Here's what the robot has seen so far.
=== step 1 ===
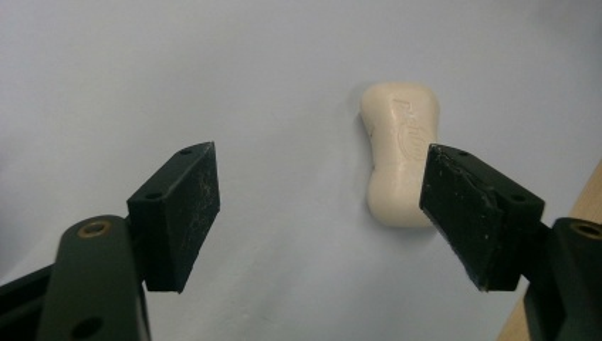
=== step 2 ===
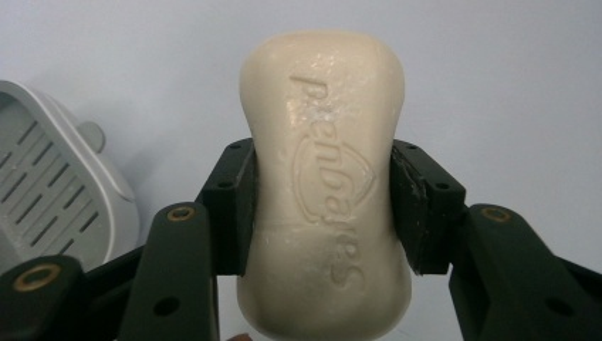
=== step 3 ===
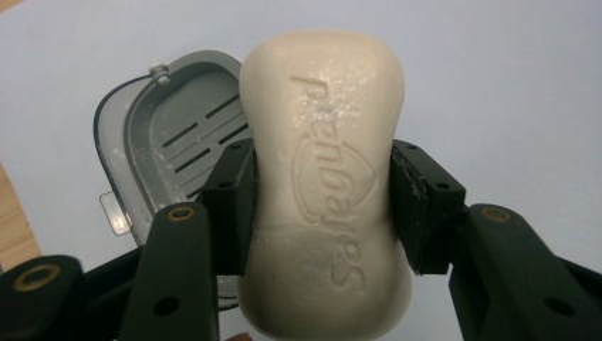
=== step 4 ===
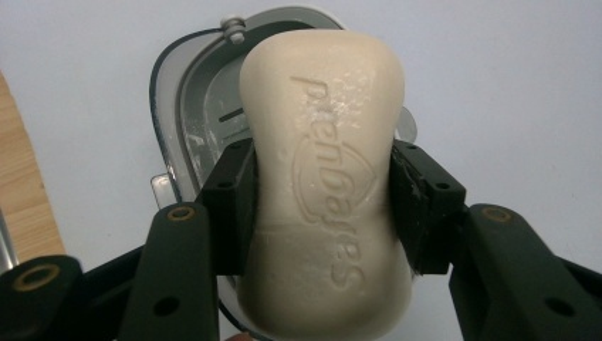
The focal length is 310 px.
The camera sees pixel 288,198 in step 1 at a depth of 0.196 m.
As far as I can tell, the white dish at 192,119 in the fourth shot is 0.136 m from the camera.
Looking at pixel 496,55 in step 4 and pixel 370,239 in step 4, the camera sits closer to pixel 370,239 in step 4.
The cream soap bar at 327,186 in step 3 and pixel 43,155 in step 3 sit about 0.201 m from each other.
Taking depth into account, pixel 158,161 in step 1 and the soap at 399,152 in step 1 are 0.150 m apart.
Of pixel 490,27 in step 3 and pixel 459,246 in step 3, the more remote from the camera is pixel 490,27 in step 3.
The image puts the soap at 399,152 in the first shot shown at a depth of 0.176 m.
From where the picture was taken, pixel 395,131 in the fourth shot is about 0.106 m away.
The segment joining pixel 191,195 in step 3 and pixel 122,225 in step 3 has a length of 0.043 m.
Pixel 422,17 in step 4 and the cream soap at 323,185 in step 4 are 0.137 m apart.
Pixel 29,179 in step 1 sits 0.190 m from the camera.
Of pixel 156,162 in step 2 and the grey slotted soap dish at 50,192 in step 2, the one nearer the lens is the grey slotted soap dish at 50,192 in step 2.
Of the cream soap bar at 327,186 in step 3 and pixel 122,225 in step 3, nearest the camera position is the cream soap bar at 327,186 in step 3.
